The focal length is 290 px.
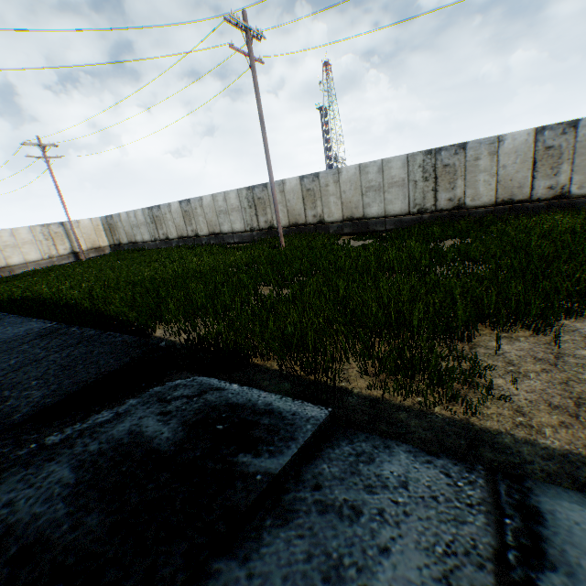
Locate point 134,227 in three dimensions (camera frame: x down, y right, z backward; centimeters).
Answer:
(-608, -1475, -2720)

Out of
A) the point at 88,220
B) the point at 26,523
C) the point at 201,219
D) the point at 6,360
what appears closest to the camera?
the point at 26,523

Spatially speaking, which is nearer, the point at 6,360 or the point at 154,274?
the point at 6,360

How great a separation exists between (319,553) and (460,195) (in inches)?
616

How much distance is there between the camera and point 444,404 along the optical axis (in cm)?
352

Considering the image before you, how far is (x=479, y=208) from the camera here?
44.9ft

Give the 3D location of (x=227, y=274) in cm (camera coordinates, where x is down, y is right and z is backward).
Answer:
(-70, -244, -1090)

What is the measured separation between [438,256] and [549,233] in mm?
3850

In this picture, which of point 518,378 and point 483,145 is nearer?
point 518,378

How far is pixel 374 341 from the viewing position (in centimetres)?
491

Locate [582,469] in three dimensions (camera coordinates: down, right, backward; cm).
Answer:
(153, 252, -255)

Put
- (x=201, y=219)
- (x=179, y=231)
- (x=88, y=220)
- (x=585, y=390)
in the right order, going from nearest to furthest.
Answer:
(x=585, y=390) → (x=201, y=219) → (x=179, y=231) → (x=88, y=220)

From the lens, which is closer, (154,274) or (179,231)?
(154,274)

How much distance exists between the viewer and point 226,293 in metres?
8.00

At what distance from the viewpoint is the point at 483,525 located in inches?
80.9

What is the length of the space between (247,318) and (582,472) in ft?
17.4

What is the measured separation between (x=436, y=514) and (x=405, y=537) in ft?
1.20

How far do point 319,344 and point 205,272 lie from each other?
8.77m

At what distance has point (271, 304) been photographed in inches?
269

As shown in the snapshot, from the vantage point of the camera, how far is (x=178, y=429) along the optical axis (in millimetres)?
3156

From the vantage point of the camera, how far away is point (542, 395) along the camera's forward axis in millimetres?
3416

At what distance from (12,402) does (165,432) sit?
2.35m

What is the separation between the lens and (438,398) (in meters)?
3.49
